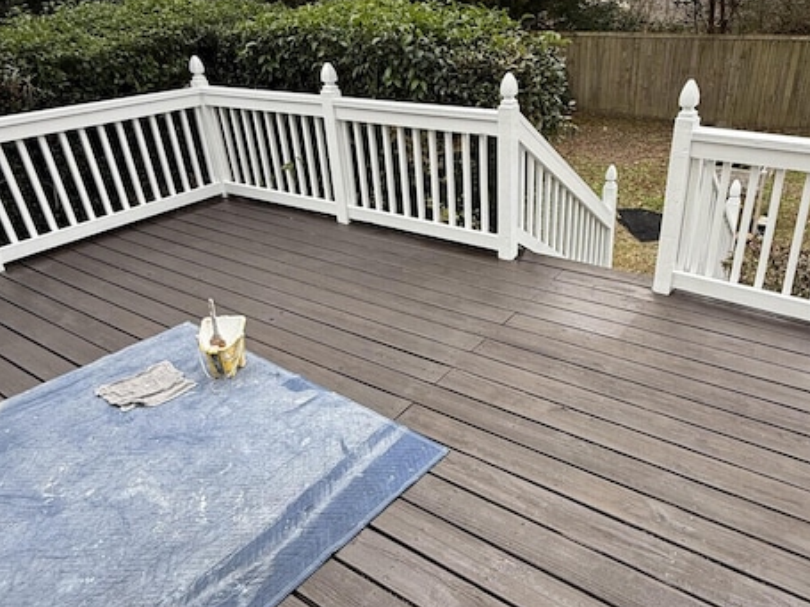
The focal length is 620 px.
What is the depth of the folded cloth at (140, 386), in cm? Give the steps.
Opposite edges: (106, 404), (184, 374)
Physical size: about 33.7 cm
Apparent size = sqrt((184 - 106)^2 + (404 - 374)^2) = 84 px
Distance from the camera = focal length * physical size / apparent size = 620 * 33.7 / 84 = 248.7 cm
